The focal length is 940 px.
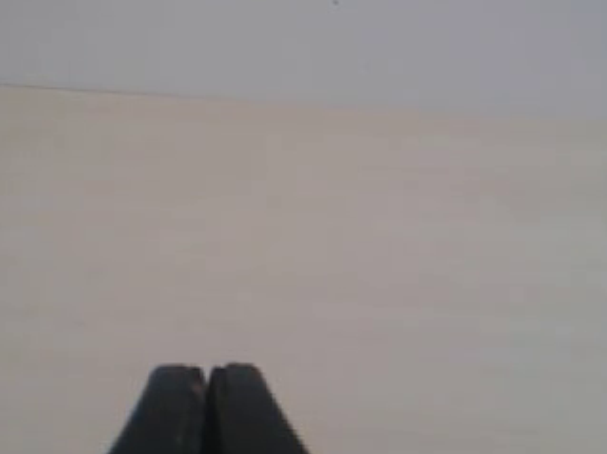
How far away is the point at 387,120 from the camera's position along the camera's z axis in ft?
2.245

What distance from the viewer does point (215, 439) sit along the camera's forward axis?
0.097m

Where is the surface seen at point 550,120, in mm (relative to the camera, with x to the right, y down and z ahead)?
(180, -79, 711)

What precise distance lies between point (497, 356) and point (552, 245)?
0.119 meters

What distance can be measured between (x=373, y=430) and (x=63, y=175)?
26.5 cm

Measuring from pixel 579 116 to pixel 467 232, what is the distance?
203 millimetres

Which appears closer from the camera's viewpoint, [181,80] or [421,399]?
[421,399]

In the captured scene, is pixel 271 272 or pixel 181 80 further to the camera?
pixel 181 80

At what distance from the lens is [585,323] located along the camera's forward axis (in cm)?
49.5

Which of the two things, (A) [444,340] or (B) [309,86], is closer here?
(A) [444,340]

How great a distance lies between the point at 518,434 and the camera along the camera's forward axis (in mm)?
418

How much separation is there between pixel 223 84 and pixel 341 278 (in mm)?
236

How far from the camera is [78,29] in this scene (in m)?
0.653

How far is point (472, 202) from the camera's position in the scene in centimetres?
59.3

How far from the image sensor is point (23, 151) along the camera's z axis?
587 mm

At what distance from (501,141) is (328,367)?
0.961 ft

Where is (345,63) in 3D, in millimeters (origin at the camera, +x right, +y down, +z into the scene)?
(30, -118, 677)

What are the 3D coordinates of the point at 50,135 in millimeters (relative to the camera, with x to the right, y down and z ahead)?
(-168, -61, 609)

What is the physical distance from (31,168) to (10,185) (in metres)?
0.025

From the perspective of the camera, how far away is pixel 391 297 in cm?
49.4

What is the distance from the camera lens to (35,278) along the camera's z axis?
0.471 meters
